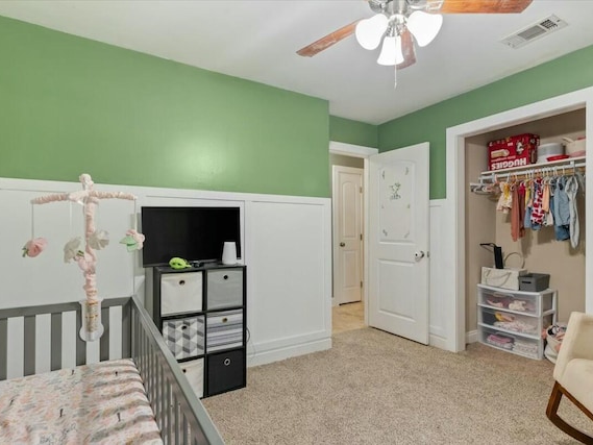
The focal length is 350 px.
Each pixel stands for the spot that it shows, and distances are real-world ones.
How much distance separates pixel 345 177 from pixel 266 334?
9.59 feet

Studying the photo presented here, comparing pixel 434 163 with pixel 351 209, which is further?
pixel 351 209

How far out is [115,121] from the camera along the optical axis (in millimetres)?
2354

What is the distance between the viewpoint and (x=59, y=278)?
2162mm

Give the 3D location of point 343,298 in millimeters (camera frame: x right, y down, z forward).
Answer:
(692, 1123, 5140)

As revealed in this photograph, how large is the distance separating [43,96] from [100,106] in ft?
1.02

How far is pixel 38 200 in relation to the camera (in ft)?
5.40

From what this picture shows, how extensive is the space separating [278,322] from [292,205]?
103cm

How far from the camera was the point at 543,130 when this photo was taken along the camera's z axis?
11.0ft

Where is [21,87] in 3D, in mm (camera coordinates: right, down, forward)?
(-1656, -815, 2077)

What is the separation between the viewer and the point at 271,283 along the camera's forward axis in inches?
117

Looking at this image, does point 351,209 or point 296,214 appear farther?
point 351,209

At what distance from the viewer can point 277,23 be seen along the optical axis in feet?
6.81

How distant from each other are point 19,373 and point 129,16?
2195 mm

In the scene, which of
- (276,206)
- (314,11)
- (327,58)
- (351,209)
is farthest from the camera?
(351,209)

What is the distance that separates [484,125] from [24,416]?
3.45m

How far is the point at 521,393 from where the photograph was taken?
2367 mm

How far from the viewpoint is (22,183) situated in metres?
2.06

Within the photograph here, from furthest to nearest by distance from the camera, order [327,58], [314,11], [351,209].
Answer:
[351,209]
[327,58]
[314,11]

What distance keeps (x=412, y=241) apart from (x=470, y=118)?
1236 mm

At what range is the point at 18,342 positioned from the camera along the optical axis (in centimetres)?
205

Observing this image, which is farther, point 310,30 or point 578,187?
point 578,187

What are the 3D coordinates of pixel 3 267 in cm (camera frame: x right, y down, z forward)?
(-171, 26, 202)
